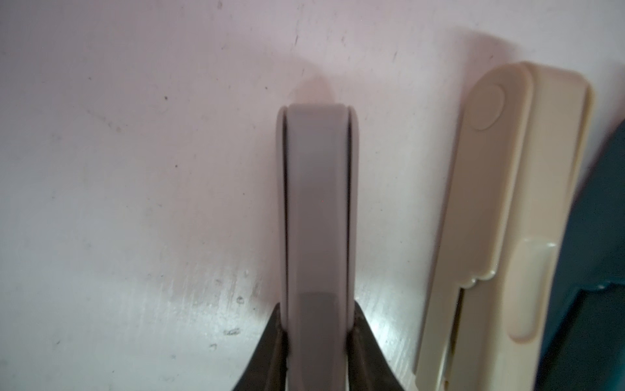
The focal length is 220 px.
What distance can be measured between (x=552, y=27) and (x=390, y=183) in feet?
0.322

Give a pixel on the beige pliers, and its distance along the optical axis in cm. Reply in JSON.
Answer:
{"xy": [500, 203], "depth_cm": 7.8}

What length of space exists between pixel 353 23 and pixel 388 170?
6.1 cm

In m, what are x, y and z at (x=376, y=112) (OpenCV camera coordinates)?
(0.029, -0.033, 0.098)

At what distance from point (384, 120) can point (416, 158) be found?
0.022 meters

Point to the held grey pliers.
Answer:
(315, 203)

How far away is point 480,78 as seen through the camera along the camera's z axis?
0.298 feet

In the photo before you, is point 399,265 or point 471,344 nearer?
point 471,344

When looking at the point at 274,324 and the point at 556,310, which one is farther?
the point at 556,310

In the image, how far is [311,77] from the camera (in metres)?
0.095

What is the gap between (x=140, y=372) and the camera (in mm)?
104

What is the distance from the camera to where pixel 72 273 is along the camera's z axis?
0.322 feet

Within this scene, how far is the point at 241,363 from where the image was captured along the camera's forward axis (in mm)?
108

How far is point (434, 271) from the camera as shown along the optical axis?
108 millimetres

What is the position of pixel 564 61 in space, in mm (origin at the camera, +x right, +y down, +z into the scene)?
(117, -57, 101)

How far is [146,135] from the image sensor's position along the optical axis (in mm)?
94

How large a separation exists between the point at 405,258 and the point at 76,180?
0.152 m

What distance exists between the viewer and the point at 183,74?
9.2cm
